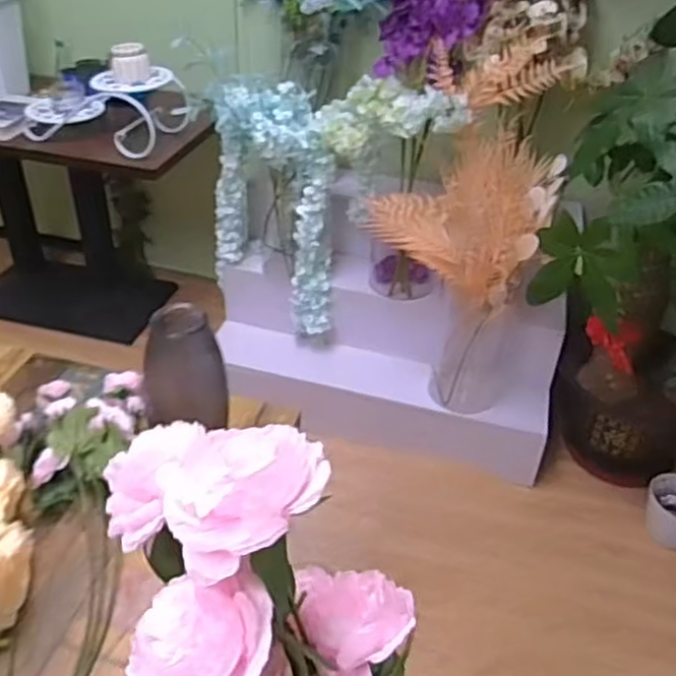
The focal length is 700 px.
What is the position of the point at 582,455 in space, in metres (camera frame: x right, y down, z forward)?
(0.643, 0.308, 1.897)

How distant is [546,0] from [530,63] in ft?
0.533

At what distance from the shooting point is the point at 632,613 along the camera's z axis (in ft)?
5.454

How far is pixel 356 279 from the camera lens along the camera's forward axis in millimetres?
1947

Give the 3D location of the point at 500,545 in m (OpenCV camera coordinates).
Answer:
(0.399, 0.508, 1.778)

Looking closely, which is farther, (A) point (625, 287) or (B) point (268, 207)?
(B) point (268, 207)

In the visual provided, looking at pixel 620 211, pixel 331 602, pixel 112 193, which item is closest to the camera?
pixel 331 602

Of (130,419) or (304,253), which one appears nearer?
(130,419)

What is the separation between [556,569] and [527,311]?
0.624 metres

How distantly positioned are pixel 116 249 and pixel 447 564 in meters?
1.539

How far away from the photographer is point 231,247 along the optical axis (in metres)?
1.957

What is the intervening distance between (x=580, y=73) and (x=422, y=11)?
0.411m

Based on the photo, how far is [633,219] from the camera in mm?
1260

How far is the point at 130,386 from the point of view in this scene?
1.052 metres

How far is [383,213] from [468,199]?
20.1 cm

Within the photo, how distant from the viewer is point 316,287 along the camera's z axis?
1912mm

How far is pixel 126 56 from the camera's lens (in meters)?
1.707

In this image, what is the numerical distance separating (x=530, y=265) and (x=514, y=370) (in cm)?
30.3

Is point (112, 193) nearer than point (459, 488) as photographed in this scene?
No

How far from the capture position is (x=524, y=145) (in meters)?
1.638

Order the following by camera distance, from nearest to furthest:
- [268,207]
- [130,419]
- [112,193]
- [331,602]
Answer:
[331,602] → [130,419] → [268,207] → [112,193]

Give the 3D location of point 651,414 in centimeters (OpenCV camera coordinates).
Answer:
(83.6, 20.2, 193.1)

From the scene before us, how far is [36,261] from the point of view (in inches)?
92.99
